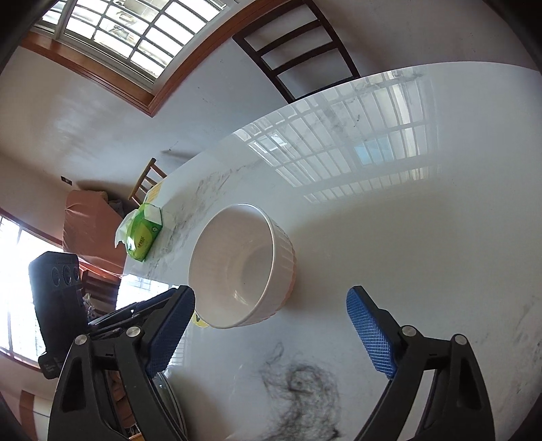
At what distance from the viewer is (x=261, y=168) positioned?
0.297 metres

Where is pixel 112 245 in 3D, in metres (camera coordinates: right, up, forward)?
(-1.710, -0.156, 1.790)

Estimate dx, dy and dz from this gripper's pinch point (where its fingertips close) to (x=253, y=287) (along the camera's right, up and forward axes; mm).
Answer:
(-20, -27, 97)

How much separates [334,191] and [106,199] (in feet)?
8.337

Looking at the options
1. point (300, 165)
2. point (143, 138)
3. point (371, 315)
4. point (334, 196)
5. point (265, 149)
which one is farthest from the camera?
point (143, 138)

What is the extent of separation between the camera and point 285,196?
24.6 centimetres

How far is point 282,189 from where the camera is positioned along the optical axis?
25.4cm

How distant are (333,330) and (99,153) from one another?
197.7cm

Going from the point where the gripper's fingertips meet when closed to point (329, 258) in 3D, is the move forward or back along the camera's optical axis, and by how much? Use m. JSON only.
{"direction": "forward", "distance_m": 0.055}

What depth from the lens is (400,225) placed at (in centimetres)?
15.1

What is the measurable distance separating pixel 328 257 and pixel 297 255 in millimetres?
34

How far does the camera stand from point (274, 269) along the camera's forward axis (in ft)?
0.456

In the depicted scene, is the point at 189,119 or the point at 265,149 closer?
the point at 265,149

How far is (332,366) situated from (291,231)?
0.464 ft

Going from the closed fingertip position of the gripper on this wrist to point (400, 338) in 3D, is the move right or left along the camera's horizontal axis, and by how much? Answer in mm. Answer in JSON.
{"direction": "right", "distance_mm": 53}

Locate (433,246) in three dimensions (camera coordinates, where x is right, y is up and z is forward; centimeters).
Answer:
(12.8, -1.2, 12.7)

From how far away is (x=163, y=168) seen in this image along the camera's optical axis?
1.444 meters

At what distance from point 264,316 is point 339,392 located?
0.095 metres

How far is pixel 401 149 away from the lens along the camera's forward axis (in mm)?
169

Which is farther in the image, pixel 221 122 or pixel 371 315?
pixel 221 122

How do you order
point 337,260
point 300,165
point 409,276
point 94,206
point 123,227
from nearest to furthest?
point 409,276 → point 337,260 → point 300,165 → point 123,227 → point 94,206

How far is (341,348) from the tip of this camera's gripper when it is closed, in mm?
84

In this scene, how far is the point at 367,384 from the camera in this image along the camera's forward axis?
0.118 metres

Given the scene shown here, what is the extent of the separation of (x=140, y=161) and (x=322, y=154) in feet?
5.340

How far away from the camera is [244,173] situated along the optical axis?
322 millimetres

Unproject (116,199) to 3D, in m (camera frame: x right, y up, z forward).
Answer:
(-1.833, 0.372, 1.967)

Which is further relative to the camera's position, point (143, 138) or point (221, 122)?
point (143, 138)
